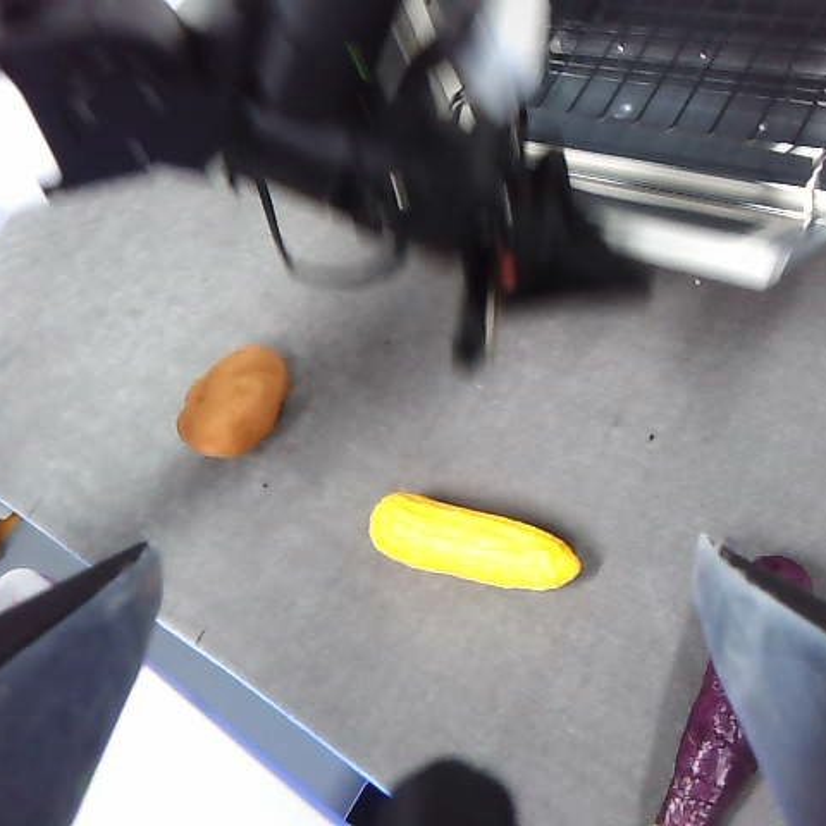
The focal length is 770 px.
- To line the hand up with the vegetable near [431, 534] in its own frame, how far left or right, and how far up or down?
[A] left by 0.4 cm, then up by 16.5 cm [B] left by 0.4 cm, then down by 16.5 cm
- [B]
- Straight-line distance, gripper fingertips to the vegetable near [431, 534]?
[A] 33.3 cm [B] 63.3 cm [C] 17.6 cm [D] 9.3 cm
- [A]
